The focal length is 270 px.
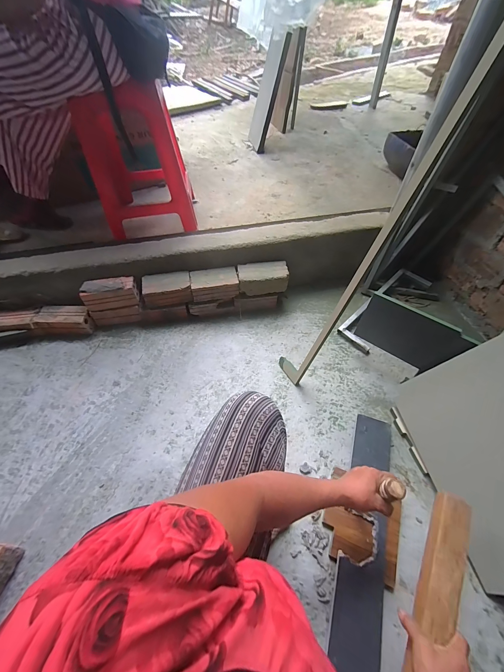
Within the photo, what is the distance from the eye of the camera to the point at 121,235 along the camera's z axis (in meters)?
1.10

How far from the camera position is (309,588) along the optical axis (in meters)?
0.58

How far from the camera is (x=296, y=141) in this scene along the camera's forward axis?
5.495 ft

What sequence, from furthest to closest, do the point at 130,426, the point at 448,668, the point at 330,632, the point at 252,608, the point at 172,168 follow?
1. the point at 172,168
2. the point at 130,426
3. the point at 330,632
4. the point at 448,668
5. the point at 252,608

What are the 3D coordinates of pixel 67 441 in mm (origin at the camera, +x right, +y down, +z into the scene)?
(-532, 303, 767)

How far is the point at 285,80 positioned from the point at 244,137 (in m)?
0.37

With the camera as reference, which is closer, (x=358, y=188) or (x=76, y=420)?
(x=76, y=420)

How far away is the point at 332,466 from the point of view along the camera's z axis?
72.4 centimetres

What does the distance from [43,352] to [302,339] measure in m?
0.94

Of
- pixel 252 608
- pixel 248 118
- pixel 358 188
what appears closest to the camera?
pixel 252 608

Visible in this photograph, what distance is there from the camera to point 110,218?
1.03 meters

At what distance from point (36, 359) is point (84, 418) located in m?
0.32

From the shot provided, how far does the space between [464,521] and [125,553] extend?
64.1 cm

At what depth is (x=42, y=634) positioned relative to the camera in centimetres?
12.9

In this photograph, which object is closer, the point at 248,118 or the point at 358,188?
the point at 358,188

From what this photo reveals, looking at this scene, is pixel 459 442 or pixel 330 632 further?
pixel 459 442

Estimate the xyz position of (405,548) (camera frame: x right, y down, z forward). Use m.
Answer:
(0.364, 0.507, 0.634)

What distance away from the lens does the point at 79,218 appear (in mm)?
1224

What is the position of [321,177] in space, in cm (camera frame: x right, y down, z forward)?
(35.7, -81.5, 137.1)

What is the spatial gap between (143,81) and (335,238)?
764mm

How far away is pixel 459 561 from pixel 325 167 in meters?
1.64

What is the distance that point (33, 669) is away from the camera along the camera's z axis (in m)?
0.12

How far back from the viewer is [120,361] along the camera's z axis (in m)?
0.93
